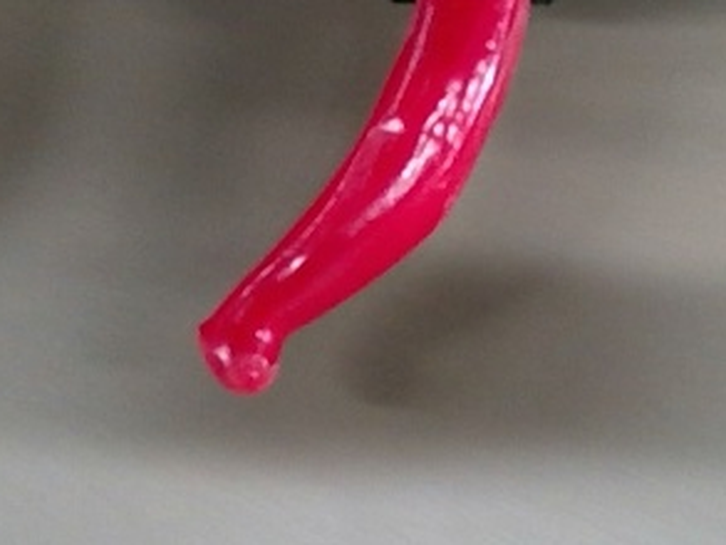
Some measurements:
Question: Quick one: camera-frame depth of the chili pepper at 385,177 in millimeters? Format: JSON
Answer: {"value_mm": 129}

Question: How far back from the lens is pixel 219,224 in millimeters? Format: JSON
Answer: {"value_mm": 163}

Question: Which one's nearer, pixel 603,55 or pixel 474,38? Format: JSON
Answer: {"value": "pixel 474,38"}

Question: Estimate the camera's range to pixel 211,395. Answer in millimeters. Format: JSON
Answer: {"value_mm": 155}

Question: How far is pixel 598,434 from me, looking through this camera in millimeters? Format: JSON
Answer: {"value_mm": 150}

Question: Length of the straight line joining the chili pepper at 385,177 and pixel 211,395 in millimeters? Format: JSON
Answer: {"value_mm": 50}

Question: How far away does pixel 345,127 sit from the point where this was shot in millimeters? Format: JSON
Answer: {"value_mm": 166}

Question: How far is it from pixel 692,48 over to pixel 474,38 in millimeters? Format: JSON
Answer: {"value_mm": 57}

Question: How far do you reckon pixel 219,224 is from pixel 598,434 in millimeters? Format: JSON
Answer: {"value_mm": 71}

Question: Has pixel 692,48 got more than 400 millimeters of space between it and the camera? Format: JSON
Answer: {"value": false}

